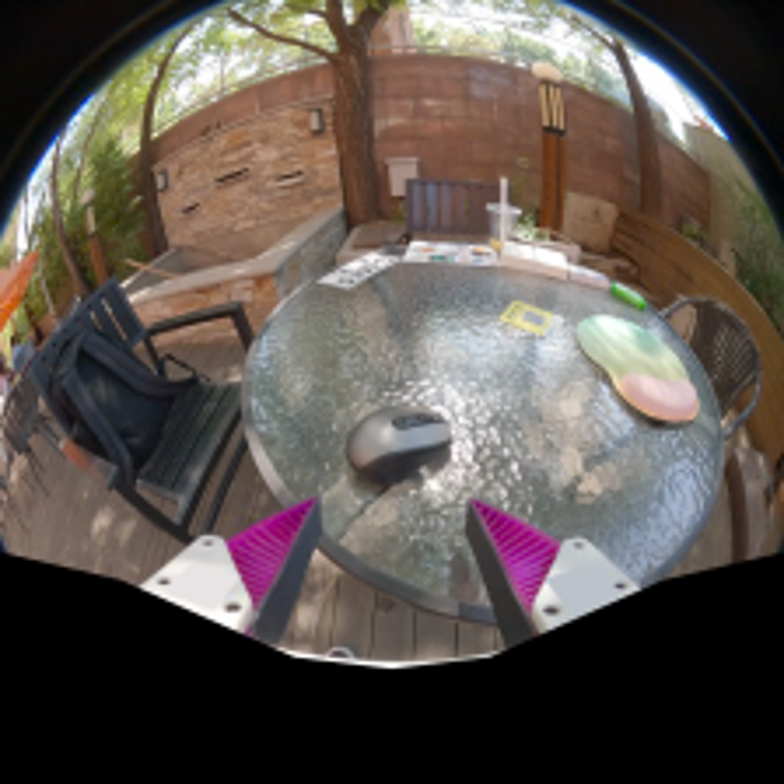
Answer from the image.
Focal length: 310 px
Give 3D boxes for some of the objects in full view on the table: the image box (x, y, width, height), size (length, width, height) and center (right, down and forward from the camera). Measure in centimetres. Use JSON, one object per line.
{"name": "black computer mouse", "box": [346, 406, 106, 77], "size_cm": [8.4, 4.7, 3.5], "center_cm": [0.5, 4.4, 25.3]}

